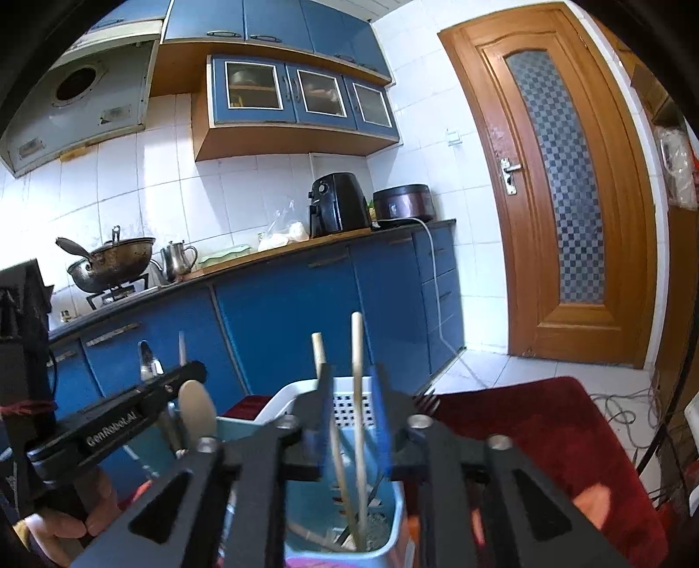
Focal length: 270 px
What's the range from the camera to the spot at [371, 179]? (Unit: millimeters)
I'd say 1658 millimeters.

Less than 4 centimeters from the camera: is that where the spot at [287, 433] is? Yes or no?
no

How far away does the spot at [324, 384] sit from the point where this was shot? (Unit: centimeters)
10.3 centimeters or so.

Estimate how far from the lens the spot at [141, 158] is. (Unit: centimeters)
That's 76.4 centimeters.

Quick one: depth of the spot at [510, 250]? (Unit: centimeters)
About 114.1 centimeters from the camera.

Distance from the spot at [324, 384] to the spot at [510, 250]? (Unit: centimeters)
It comes to 134.5 centimeters.

